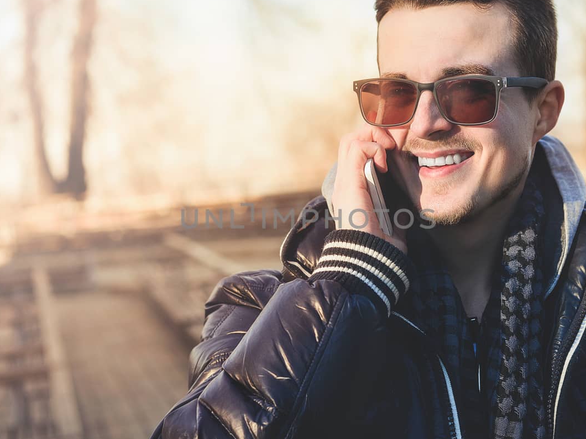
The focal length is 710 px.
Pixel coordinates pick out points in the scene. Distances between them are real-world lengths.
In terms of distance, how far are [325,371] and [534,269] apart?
444 mm

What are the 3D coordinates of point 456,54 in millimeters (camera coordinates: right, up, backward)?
(261, 264, -1132)

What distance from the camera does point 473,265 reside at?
49.1 inches

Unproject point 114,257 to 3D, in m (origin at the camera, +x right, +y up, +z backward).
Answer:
(-3.08, -0.66, -12.35)

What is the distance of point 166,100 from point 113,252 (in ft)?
46.1

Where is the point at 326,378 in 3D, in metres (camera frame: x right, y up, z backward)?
(0.04, -0.21, -0.95)

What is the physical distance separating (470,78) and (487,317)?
0.40 m

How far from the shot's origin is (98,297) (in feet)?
32.8

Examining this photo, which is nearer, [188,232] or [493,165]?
[493,165]

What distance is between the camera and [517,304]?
1.15 metres

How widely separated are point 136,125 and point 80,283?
52.6 feet

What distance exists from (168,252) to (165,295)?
1381mm

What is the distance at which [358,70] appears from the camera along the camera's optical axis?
1744 centimetres

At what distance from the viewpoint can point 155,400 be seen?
5375 millimetres

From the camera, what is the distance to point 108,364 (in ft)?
21.2

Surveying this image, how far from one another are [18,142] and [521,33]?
24299 millimetres

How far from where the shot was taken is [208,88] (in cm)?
2516

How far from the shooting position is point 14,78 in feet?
63.9

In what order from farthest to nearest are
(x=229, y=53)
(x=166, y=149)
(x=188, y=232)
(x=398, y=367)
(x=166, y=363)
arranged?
1. (x=166, y=149)
2. (x=229, y=53)
3. (x=188, y=232)
4. (x=166, y=363)
5. (x=398, y=367)

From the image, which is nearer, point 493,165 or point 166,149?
point 493,165

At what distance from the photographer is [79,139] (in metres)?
13.9

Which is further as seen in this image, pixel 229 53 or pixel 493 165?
pixel 229 53

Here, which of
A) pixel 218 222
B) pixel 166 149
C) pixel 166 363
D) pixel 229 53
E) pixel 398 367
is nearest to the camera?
pixel 398 367
